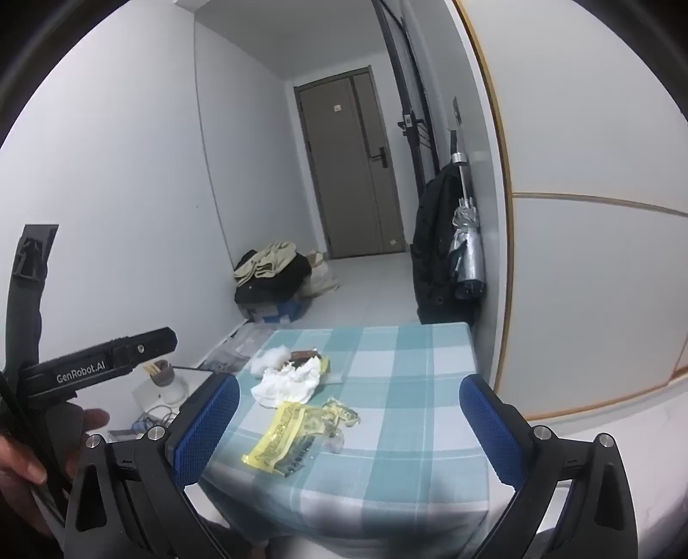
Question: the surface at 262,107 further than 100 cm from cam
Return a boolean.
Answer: true

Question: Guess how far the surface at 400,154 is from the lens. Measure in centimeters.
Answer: 216.9 cm

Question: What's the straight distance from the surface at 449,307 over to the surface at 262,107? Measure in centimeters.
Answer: 216.0 cm

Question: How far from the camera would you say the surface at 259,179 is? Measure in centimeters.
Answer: 174.7 cm

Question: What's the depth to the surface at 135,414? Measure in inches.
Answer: 29.2 in

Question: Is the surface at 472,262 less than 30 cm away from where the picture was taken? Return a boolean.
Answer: false

